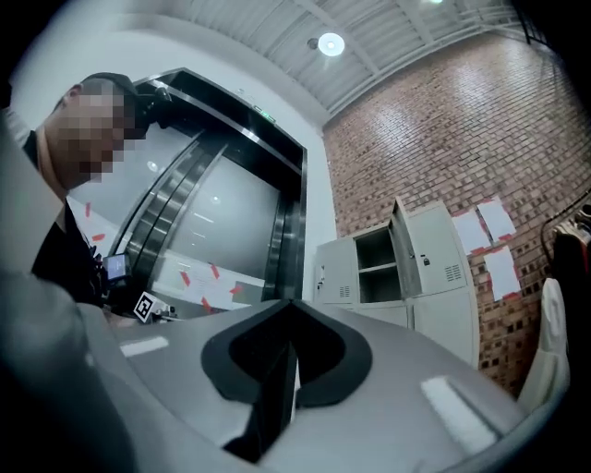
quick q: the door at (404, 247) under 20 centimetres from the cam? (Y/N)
N
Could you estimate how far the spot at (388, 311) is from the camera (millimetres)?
Its depth is about 543 millimetres.
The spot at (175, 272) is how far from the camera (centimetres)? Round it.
Looks like 61 centimetres.
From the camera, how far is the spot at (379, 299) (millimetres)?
Roughly 843 millimetres from the viewpoint.
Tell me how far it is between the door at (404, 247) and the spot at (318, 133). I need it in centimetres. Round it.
Straight line: 310 centimetres.
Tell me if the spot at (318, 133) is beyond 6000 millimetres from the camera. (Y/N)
N
